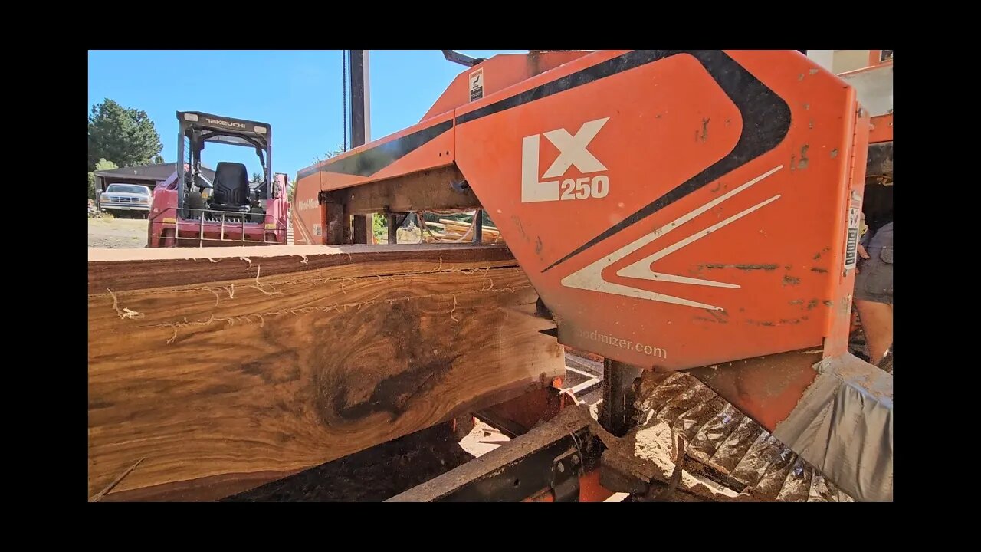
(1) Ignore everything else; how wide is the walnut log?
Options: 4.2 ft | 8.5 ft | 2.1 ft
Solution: 2.1 ft
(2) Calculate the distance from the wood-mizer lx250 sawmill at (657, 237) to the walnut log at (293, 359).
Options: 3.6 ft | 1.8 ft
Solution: 3.6 ft
